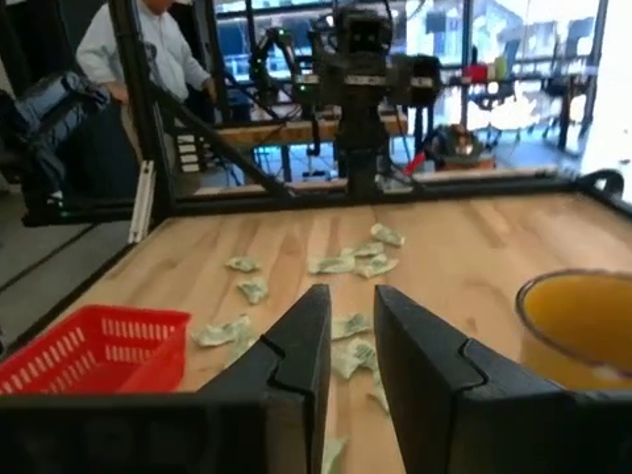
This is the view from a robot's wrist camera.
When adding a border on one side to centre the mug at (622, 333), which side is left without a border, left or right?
left
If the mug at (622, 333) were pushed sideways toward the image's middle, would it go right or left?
left
